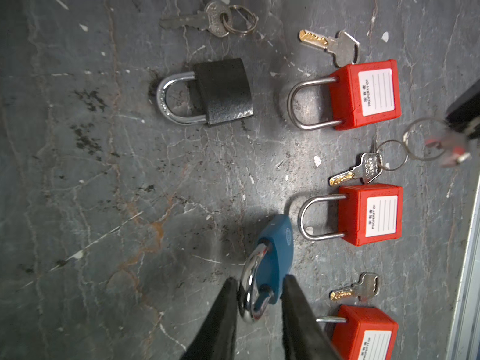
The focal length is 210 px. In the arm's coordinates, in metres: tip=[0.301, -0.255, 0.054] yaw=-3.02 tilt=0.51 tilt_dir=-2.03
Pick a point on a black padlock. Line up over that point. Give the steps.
Black padlock: at (223, 91)
Where the gripper would land: (256, 289)
Error right in the image ≈ -0.010 m
Error up in the image ≈ 0.093 m
Image right, in the arm's axes = (cos(yaw), sin(yaw)) = (cos(-3.02), sin(-3.02)) = (-0.993, -0.121)
Image up, in the arm's axes = (-sin(yaw), cos(yaw)) = (0.121, -0.993)
Move = error right · image right + error up · image up = -0.010 · (-0.993, -0.121) + 0.093 · (0.121, -0.993) = (0.021, -0.091) m
Goal = tip + move = (0.301, -0.255) + (0.021, -0.091) = (0.322, -0.346) m
Length of the move = √(0.021² + (-0.091)²) = 0.093 m
Lined up before the move (within 0.02 m)? 0.093 ≥ 0.02, so no
